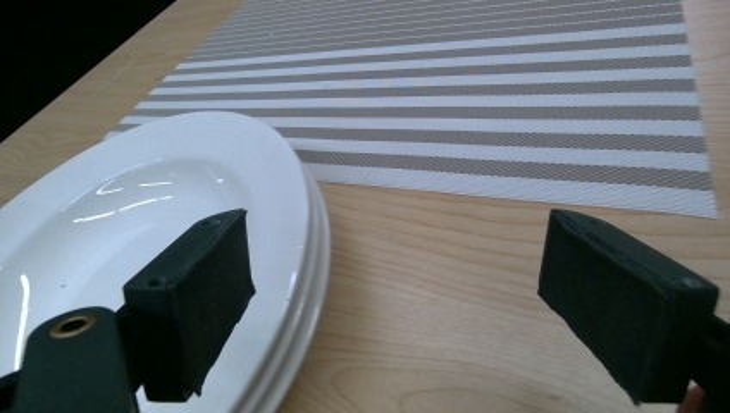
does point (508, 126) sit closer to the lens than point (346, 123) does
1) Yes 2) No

1)

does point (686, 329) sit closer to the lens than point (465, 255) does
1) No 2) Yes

2)

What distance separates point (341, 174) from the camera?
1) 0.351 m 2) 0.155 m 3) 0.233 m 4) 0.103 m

3)

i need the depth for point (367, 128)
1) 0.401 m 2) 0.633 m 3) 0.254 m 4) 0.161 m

3)

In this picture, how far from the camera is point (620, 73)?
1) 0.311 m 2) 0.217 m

2)

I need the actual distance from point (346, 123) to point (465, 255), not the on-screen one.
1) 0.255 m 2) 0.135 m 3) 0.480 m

2)

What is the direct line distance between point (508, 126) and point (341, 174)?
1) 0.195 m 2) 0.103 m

2)

